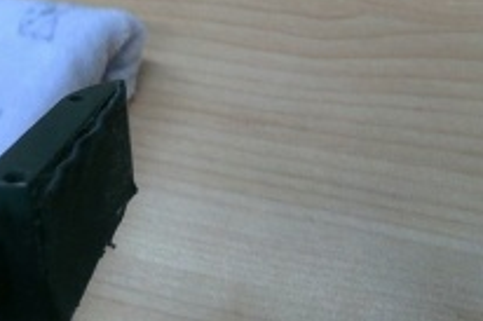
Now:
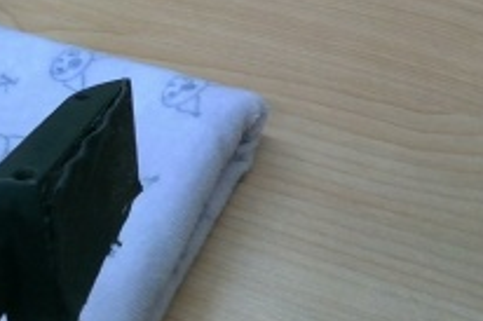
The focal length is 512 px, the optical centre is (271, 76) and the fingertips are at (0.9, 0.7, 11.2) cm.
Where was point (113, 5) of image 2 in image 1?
out of view
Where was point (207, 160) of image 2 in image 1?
[59, 87]
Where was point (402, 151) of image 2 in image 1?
[301, 61]
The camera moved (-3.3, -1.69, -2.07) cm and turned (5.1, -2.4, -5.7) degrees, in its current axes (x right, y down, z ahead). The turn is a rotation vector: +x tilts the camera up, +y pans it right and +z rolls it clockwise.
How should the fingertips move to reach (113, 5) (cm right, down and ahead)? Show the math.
Same point in image 1: out of view, so can't triangulate
Estimated depth ≈ 27.8 cm
Right of the camera = (x - centre x) * depth / focal length = (113 - 271) * 27.8 / 512 = -8.6 cm
Down from the camera = (y - centre y) * depth / focal length = (5 - 76) * 27.8 / 512 = -3.9 cm
From the fingertips = (right, down, depth) - fingertips = (-8.6, -3.9, 27.8) - (0.9, 0.7, 11.2) = (-9.5, -4.6, 16.6) cm
Between the fingers? no
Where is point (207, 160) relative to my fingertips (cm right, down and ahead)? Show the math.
Same point in image 1: (59, 87)
Lens distortion: small
With the camera's turn undone = (59, 87) rotated by (-5.1, 2.4, 5.7) degrees = (81, 112)
Parallax in x = 81 - 207 = -126 px
Pixels from centre = 81 - 271 = -190 px
Depth = (focal length * move right - pixels from centre * move ahead) / parallax = (512 * (-3.3) - (-190) * (-2.07)) / (-126) = (-1689.6 - 393.3) / (-126) = -2082.9 / (-126) = 16.5 cm
Right of the camera = (x - centre x) * depth / focal length = (207 - 271) * 16.5 / 512 = -2.1 cm
Down from the camera = (y - centre y) * depth / focal length = (160 - 76) * 16.5 / 512 = 2.7 cm
From the fingertips = (right, down, depth) - fingertips = (-2.1, 2.7, 16.5) - (0.9, 0.7, 11.2) = (-3.0, 2.0, 5.3) cm
Between the fingers? no
